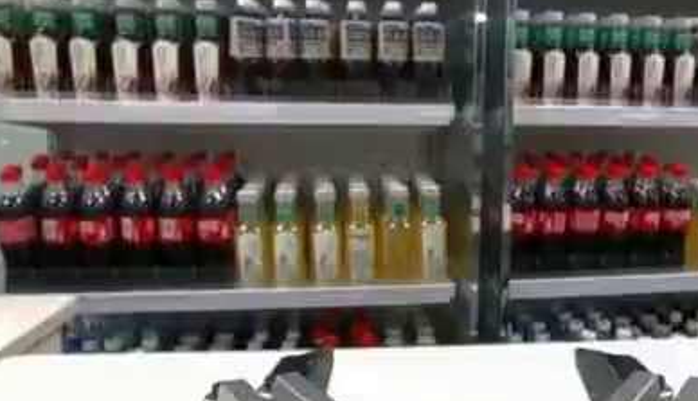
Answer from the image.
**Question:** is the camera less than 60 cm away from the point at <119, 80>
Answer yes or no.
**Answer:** no

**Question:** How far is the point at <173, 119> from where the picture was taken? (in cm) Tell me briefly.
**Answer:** I'd say 116.4 cm.

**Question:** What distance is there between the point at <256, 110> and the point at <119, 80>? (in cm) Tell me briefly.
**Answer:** About 26.6 cm.

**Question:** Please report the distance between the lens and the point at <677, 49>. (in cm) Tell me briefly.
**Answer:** The camera is 121.3 cm from the point at <677, 49>.

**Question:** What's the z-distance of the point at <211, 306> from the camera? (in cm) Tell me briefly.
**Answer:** 116.6 cm, roughly.

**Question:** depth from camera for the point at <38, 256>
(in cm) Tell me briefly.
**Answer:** Depth: 119.5 cm.

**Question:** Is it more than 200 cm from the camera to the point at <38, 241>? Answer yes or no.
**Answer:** no

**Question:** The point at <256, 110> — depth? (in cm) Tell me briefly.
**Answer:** Estimated at 115.4 cm.

